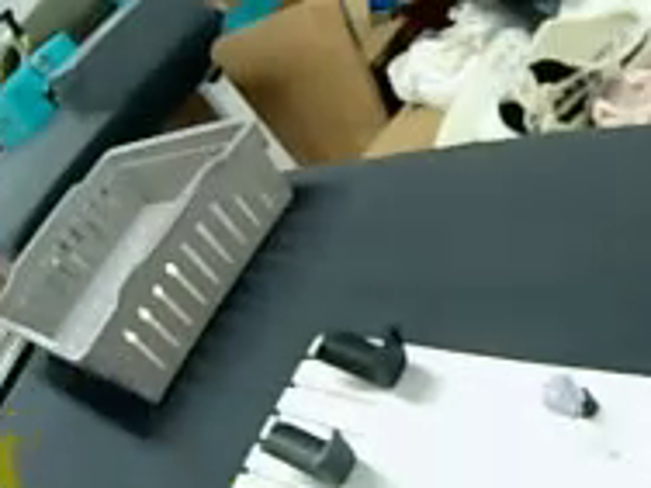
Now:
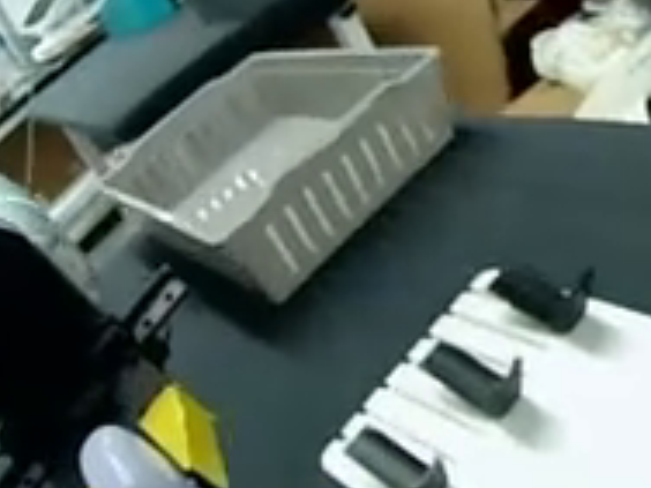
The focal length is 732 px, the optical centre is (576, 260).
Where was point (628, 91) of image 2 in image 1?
[481, 101]
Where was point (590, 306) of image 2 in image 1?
[411, 355]
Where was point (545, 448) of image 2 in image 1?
out of view
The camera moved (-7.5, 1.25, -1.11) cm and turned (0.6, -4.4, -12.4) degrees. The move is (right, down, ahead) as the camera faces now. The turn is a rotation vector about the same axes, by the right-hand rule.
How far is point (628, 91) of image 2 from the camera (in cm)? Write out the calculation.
In image 1: (481, 101)
Lens distortion: small
With the camera's turn undone = (481, 101) rotated by (-0.6, 4.4, 12.4) degrees = (573, 99)
Parallax in x = 573 - 628 = -55 px
Pixels from centre = 573 - 576 = -3 px
Depth = (focal length * move right - pixels from centre * move ahead) / parallax = (732 * (-7.5) - (-3) * (-1.11)) / (-55) = (-5490 - 3.33) / (-55) = -5493.33 / (-55) = 99.9 cm
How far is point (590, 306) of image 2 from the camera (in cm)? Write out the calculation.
In image 1: (411, 355)
Lens distortion: small
With the camera's turn undone = (411, 355) rotated by (-0.6, 4.4, 12.4) degrees = (452, 330)
Parallax in x = 452 - 590 = -138 px
Pixels from centre = 452 - 576 = -124 px
Depth = (focal length * move right - pixels from centre * move ahead) / parallax = (732 * (-7.5) - (-124) * (-1.11)) / (-138) = (-5490 - 137.64) / (-138) = -5627.64 / (-138) = 40.8 cm
